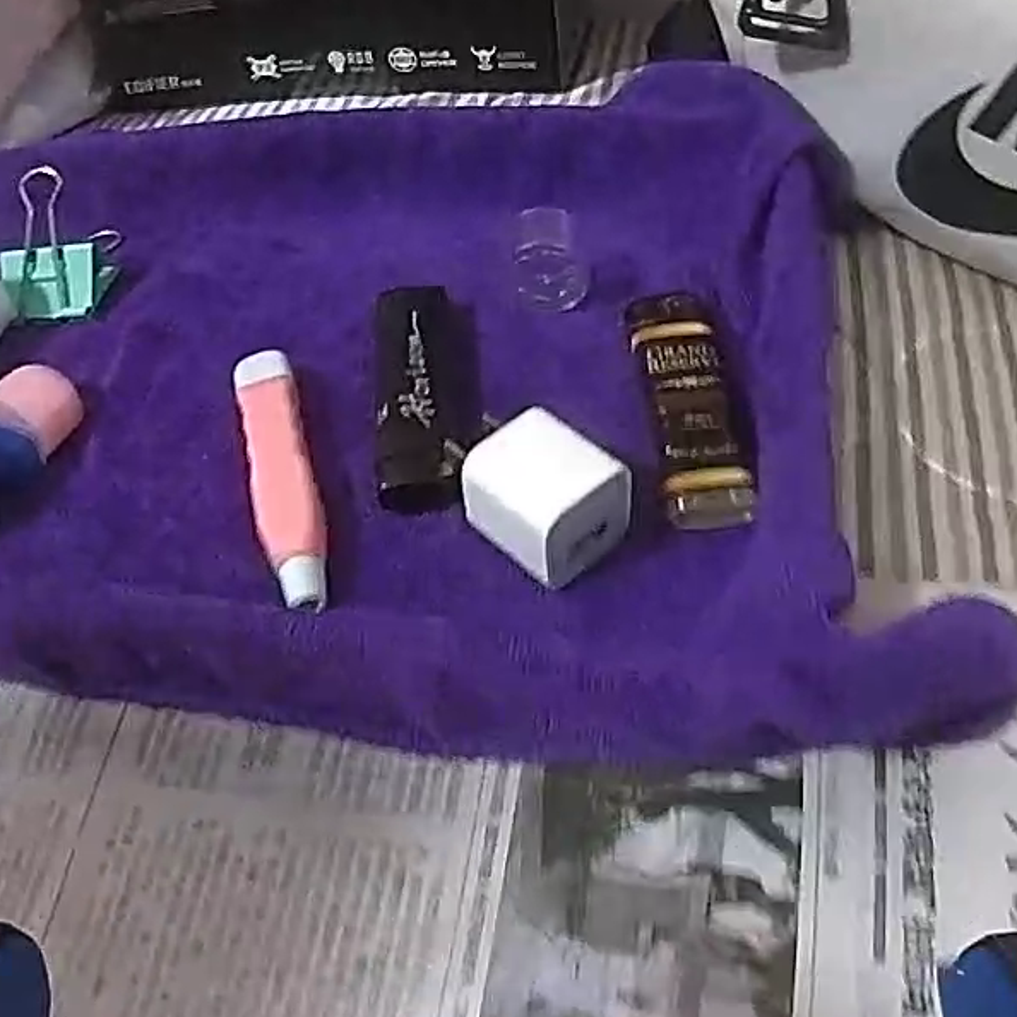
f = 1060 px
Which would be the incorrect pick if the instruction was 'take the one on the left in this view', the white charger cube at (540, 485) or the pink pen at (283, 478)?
The white charger cube.
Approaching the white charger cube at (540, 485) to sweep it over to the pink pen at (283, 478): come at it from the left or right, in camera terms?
Right.
